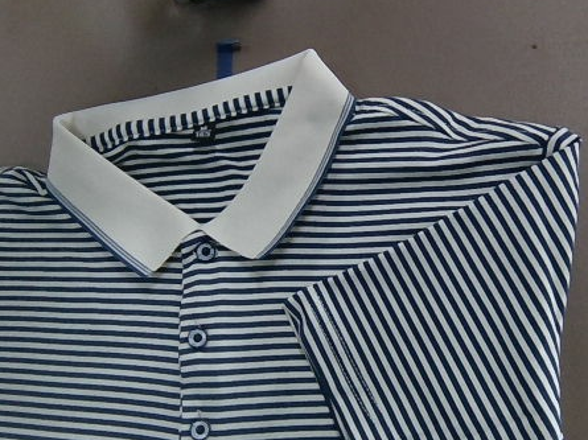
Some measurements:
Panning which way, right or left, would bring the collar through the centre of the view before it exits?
left

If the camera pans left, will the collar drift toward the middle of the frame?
yes

